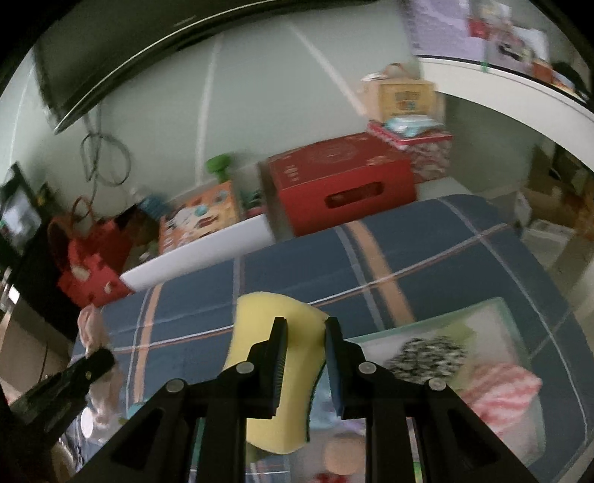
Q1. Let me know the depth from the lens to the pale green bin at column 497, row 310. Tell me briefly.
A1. Roughly 21.4 centimeters.

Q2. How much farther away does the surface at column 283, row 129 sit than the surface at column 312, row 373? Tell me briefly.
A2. by 54.8 centimeters

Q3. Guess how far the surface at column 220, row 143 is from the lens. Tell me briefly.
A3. Depth: 64.0 centimeters.

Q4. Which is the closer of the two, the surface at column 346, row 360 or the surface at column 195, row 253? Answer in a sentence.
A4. The surface at column 346, row 360 is nearer.

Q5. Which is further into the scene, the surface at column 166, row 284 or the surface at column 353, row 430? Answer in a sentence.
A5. The surface at column 166, row 284 is further away.

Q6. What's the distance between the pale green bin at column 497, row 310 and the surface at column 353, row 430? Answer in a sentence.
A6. It's about 24.4 centimeters.

